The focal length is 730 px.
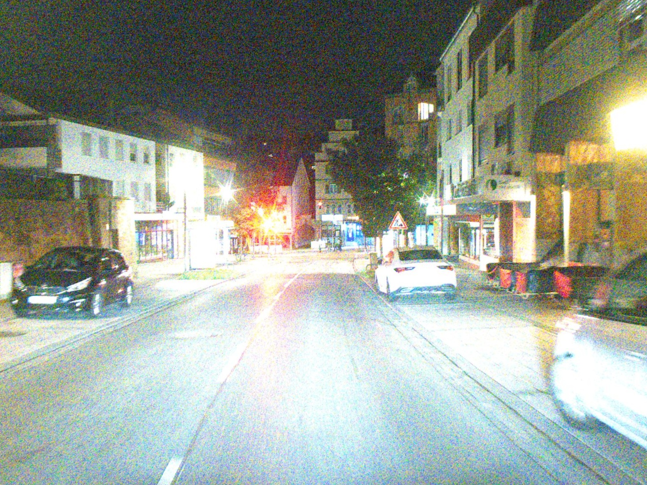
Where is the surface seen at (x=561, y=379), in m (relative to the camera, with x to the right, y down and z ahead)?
(2.07, 1.14, 6.38)

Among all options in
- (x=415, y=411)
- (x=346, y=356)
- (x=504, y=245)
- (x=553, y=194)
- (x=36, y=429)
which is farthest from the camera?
(x=504, y=245)

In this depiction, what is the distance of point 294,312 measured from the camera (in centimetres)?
1715

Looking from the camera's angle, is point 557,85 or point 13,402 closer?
point 13,402

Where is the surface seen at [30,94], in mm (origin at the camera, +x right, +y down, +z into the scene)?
(-20397, -9831, 50324)

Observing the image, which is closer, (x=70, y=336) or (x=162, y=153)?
(x=70, y=336)

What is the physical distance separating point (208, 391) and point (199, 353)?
2762mm

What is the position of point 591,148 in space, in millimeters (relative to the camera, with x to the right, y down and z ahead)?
(7748, -2597, 21243)

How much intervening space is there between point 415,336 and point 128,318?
22.1 feet

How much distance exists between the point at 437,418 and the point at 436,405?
0.47m

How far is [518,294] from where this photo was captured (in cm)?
2116

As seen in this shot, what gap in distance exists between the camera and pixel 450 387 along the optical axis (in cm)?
842

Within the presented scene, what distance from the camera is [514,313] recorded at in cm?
1595

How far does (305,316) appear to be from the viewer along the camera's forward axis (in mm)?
16100

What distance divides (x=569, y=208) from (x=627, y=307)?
16722 mm

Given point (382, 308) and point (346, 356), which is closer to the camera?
point (346, 356)

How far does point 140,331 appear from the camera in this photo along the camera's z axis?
13799mm

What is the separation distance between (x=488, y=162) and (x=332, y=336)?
68.1 feet

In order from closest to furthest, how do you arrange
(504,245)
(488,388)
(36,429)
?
(36,429) < (488,388) < (504,245)

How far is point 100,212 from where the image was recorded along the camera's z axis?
29.2m

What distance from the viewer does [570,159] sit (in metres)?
21.5

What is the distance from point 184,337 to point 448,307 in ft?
26.1

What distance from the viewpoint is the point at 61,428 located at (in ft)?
20.3
